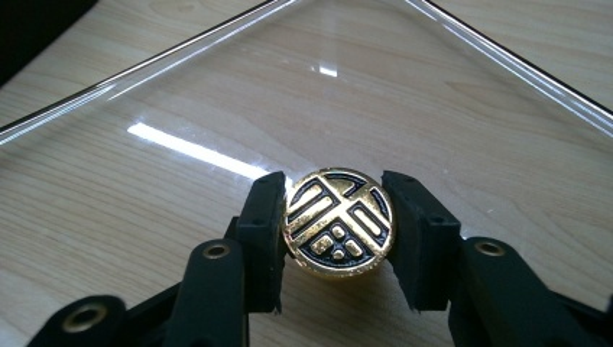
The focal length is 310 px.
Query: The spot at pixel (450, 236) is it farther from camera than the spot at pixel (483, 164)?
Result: No
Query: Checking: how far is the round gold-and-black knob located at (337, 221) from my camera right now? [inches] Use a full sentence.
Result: The image puts the round gold-and-black knob located at (337, 221) at a depth of 3.3 inches.
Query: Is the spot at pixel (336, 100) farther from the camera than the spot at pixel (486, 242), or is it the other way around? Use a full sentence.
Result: Of the spot at pixel (336, 100) and the spot at pixel (486, 242), the more distant from the viewpoint is the spot at pixel (336, 100).
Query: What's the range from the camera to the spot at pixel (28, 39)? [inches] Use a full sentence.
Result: The z-distance from the camera to the spot at pixel (28, 39) is 6.5 inches.
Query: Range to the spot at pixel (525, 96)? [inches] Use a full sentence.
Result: The distance between the camera and the spot at pixel (525, 96) comes out to 6.0 inches.
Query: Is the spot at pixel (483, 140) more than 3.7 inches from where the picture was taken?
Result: Yes
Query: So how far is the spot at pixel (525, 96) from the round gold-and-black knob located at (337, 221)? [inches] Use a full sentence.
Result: The direct distance between the spot at pixel (525, 96) and the round gold-and-black knob located at (337, 221) works out to 5.2 inches.
